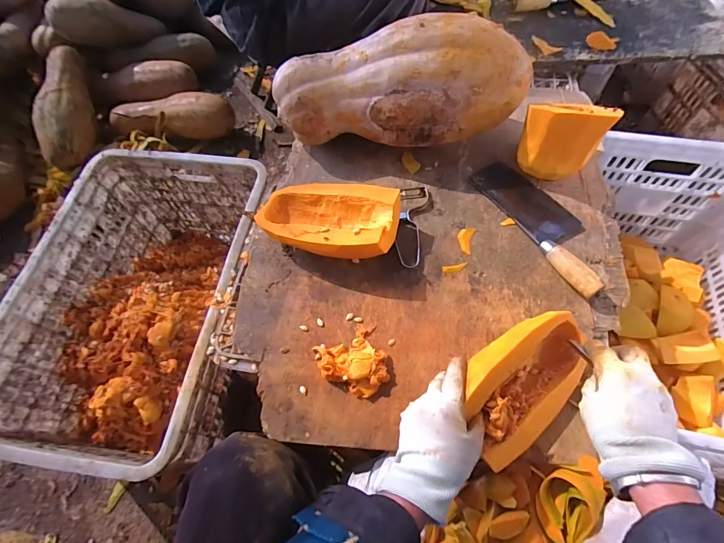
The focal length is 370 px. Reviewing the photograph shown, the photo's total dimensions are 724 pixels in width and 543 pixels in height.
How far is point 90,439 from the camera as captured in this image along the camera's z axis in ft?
2.135

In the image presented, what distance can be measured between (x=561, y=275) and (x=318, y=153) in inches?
17.17

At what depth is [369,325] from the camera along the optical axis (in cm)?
51.1

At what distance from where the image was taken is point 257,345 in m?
0.502

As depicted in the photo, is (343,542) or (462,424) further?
(462,424)

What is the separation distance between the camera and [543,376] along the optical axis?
44.3cm

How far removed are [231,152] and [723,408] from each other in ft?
4.105

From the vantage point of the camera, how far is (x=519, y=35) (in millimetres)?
762

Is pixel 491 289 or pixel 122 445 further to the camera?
pixel 122 445

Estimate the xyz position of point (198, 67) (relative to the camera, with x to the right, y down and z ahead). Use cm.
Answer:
(-50.0, -62.5, 112.6)

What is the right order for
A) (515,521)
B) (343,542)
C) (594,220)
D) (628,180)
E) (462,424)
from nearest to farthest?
(343,542), (462,424), (515,521), (594,220), (628,180)

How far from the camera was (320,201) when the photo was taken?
553 mm

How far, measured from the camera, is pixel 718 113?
793mm

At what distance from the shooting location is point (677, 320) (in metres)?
0.694

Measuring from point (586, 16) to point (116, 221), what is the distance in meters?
1.060

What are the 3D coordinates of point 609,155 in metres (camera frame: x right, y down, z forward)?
(0.468, -0.220, 0.696)

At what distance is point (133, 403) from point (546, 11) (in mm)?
1110

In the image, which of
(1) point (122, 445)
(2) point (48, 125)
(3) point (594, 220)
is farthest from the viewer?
(2) point (48, 125)

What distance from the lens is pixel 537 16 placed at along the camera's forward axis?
2.593ft

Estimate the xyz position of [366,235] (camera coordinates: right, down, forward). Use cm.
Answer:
(0.6, -4.8, 49.0)

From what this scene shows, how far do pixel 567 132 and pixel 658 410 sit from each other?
1.234ft

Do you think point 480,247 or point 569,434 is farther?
point 480,247

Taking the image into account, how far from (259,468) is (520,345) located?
289 mm
